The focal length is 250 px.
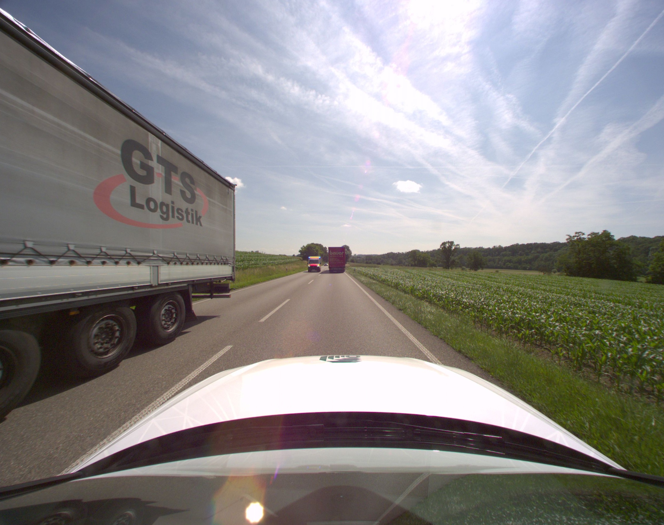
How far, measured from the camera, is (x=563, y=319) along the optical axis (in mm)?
8608

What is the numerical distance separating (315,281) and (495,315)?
1457 centimetres

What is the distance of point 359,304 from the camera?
901 cm

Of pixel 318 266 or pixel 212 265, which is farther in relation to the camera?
pixel 318 266

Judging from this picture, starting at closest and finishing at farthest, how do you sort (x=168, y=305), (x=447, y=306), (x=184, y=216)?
(x=168, y=305) → (x=184, y=216) → (x=447, y=306)

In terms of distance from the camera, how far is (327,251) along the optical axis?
36880 mm

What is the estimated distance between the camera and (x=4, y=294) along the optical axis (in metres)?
2.45

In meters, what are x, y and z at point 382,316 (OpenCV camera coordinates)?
(1.28, 1.53, 6.94)

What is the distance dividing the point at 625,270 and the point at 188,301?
116m

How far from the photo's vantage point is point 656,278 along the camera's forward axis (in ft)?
217

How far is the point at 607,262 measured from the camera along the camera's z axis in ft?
258

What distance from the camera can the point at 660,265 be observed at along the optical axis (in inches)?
2582

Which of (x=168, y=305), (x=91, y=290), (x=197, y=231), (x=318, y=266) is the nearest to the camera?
(x=91, y=290)

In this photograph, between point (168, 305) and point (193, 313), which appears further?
point (193, 313)

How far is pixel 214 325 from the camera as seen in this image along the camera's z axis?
20.3ft

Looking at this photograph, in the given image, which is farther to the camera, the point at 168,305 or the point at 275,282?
the point at 275,282

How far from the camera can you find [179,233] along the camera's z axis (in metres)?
5.11

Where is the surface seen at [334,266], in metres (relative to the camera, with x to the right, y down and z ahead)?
(-0.32, 0.76, 36.97)

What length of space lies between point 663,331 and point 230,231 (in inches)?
559

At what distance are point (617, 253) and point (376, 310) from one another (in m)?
110

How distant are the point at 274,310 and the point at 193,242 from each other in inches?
134

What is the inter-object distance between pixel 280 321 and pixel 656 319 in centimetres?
1531

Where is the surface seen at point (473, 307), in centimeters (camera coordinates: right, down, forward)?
(570, 192, 1036)
